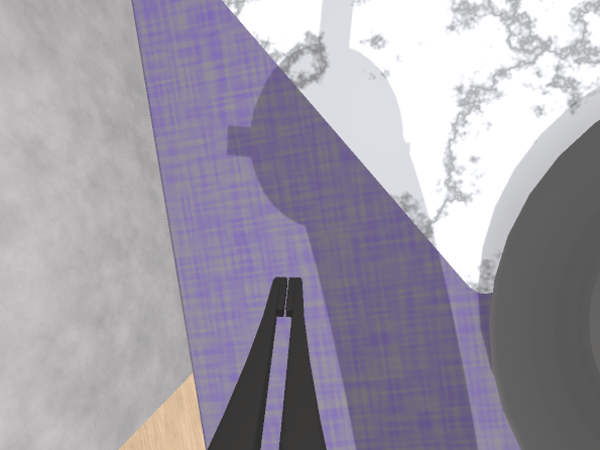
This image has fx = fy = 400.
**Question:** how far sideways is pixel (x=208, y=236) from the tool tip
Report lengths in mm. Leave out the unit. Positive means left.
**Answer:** 50

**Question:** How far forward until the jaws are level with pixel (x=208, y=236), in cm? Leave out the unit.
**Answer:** 7.0

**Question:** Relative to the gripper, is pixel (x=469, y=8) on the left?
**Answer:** No

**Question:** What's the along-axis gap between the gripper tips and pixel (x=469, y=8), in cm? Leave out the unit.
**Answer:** 11.5

